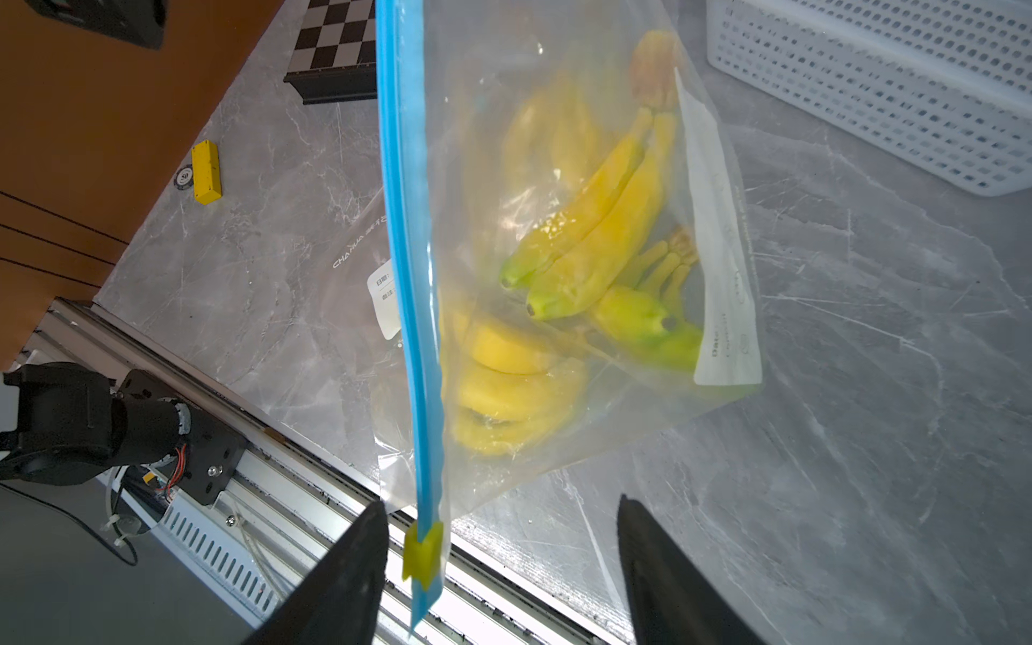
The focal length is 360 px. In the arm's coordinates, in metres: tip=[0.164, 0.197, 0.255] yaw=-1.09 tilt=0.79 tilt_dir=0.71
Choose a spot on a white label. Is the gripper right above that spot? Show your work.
White label: at (381, 280)
Spot straight below the gripper: (568, 462)
Error right in the image ≈ -0.151 m
Error up in the image ≈ 0.142 m
Image right, in the arm's axes = (cos(yaw), sin(yaw)) = (cos(-1.09), sin(-1.09)) = (0.462, -0.887)
Image up, in the arm's axes = (-sin(yaw), cos(yaw)) = (0.887, 0.462)
Move = error right · image right + error up · image up = -0.151 · (0.462, -0.887) + 0.142 · (0.887, 0.462) = (0.056, 0.200) m
Target = tip + move = (0.164, 0.197) + (0.056, 0.200) = (0.220, 0.397) m
Distance to move = √(0.056² + 0.200²) = 0.208 m
Lined up (within 0.02 m)? 0.208 ≥ 0.02, so no
